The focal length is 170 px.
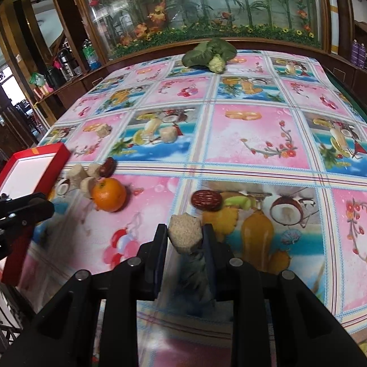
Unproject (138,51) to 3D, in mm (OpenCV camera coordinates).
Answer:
(-350, -1029, 1037)

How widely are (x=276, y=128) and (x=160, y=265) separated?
0.707 ft

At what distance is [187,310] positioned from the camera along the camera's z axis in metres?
0.10

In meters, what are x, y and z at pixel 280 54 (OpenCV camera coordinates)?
(0.297, -0.395, 0.357)

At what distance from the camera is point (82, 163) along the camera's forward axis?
0.24m

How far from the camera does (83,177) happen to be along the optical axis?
198 mm

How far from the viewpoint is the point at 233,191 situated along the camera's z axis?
0.525 feet

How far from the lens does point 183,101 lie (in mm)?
285

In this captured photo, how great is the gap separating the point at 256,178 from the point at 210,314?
13.1 centimetres

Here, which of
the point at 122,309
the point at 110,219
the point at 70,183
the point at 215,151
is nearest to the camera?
the point at 122,309

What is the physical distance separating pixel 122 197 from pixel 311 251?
7.13 inches

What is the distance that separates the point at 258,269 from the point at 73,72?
2.02 meters

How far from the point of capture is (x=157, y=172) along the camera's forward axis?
19.4 cm

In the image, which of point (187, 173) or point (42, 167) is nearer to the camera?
point (187, 173)

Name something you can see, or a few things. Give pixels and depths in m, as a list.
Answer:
- beige sugarcane chunk [186,233]: 0.109 m
- red date [206,200]: 0.146 m

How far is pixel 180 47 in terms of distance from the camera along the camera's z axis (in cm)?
94.9

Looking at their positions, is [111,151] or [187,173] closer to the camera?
[187,173]

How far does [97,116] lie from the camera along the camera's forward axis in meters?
0.34
